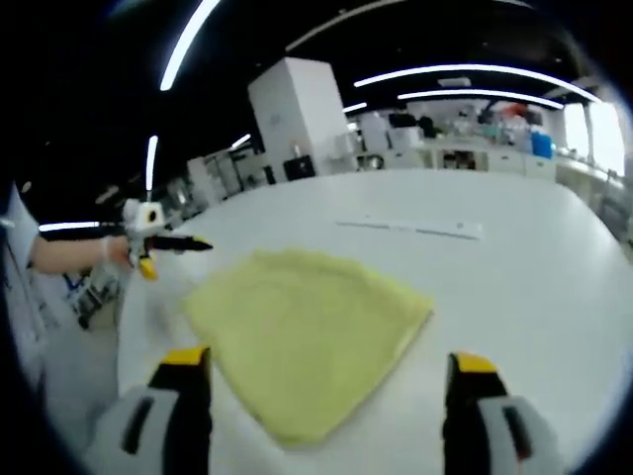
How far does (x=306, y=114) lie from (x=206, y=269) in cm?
269.5

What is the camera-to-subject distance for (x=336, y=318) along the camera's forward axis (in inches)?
8.39

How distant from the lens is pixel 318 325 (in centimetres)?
21.2

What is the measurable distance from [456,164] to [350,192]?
4.54 m

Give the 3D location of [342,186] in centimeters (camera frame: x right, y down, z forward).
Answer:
(6.9, -28.1, 81.0)

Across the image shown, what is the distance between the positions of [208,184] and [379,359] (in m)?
6.33

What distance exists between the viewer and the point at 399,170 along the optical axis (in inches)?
35.00

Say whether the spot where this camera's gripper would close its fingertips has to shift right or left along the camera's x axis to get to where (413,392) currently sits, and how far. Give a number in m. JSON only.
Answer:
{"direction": "right", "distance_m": 0.059}

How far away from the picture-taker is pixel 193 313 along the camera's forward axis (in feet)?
0.94

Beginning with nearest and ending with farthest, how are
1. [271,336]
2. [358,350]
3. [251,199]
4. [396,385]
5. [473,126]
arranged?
1. [396,385]
2. [358,350]
3. [271,336]
4. [251,199]
5. [473,126]

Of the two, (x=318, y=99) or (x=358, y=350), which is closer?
(x=358, y=350)

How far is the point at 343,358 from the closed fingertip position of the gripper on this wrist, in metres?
0.05

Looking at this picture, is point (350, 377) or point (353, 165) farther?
point (353, 165)

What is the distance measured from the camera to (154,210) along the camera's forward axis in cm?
29.5

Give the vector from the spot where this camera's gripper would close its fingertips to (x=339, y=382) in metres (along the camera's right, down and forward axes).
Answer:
(0.000, 0.049, 0.019)

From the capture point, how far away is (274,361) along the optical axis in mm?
183

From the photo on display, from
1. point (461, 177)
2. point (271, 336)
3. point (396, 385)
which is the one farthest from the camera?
point (461, 177)

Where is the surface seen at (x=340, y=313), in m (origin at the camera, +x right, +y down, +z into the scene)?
(0.016, 0.062, 0.217)

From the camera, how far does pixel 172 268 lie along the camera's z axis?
533mm

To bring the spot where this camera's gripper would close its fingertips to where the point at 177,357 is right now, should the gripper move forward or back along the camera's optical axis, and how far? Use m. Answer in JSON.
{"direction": "back", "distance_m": 0.050}

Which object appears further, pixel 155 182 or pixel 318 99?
pixel 155 182

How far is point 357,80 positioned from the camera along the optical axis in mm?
3590

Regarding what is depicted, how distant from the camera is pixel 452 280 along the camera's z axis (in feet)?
0.73

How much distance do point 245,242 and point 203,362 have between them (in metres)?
0.47

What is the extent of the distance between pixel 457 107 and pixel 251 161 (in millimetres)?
6289

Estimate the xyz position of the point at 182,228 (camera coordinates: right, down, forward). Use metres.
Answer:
(-1.017, -0.194, 1.205)

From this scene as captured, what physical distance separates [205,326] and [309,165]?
8.789 ft
